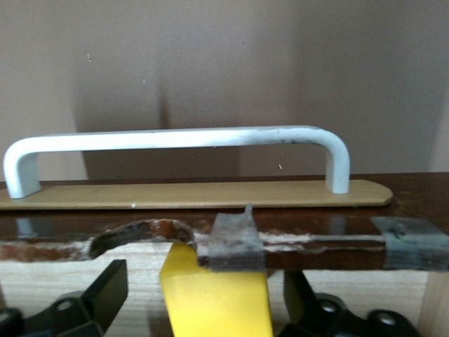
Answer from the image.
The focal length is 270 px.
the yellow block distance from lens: 13.4 centimetres
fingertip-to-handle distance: 11.6 centimetres
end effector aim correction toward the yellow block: right 0.2 centimetres, down 0.3 centimetres
